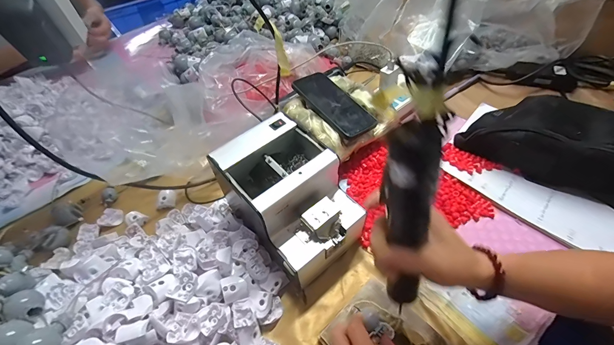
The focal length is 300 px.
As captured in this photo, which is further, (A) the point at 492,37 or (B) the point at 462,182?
(A) the point at 492,37

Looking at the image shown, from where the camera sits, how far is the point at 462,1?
0.683 meters

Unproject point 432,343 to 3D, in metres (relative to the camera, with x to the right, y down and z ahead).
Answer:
(0.149, 0.204, 0.359)

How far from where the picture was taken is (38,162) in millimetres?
604

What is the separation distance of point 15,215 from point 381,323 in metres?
0.666

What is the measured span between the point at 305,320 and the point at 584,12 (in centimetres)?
92.1

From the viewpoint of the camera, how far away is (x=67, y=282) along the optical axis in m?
0.436

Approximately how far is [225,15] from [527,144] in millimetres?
822

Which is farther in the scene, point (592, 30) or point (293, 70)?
point (592, 30)

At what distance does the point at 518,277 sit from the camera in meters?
0.301

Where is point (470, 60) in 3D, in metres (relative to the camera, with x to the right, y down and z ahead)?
(0.406, -0.277, 0.749)

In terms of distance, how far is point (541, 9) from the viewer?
26.48 inches

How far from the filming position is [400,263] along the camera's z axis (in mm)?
266

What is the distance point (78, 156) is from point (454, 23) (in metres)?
0.887

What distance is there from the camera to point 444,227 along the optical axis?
0.936 ft

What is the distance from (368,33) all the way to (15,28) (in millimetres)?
673

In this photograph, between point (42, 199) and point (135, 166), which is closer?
point (135, 166)

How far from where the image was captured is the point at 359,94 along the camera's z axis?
0.573 meters

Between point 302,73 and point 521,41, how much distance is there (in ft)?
1.867

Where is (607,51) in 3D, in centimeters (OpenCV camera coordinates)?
(82.1, -33.1, 82.5)

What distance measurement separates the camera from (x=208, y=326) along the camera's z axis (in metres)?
0.362

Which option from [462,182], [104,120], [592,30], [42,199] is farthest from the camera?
[592,30]

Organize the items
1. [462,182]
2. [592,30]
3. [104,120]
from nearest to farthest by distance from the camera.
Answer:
[462,182], [104,120], [592,30]
